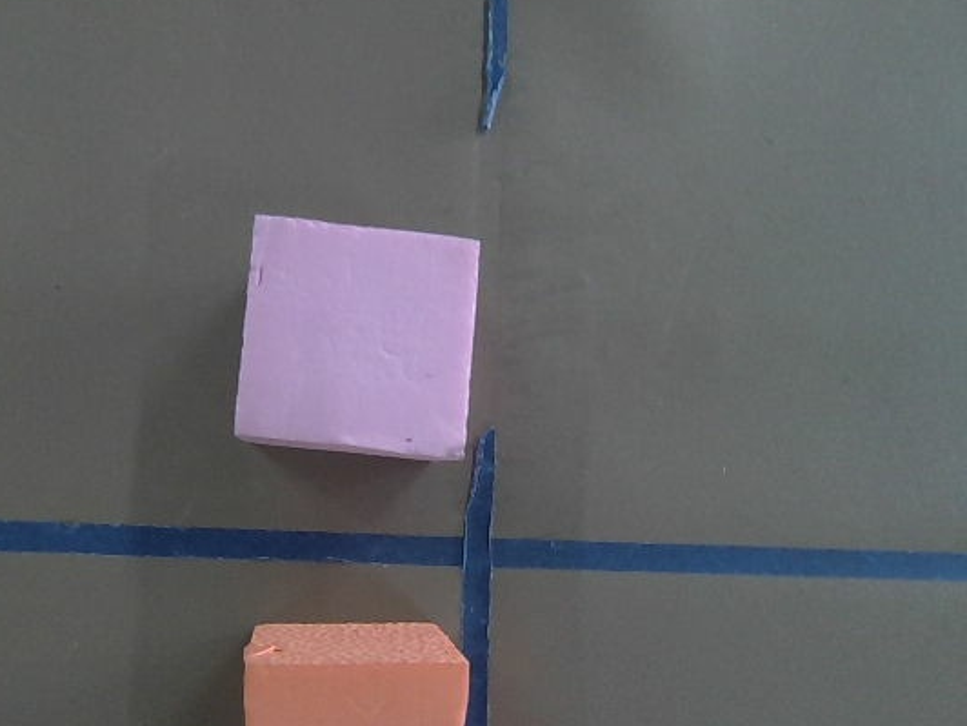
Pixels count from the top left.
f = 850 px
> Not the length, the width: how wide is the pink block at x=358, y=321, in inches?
Something like 2.4 in.
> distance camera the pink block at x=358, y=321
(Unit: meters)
I'd estimate 0.228 m.
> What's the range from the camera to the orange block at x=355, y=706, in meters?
About 0.220 m.
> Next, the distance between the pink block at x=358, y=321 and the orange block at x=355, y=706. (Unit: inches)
Straight line: 4.0 in.
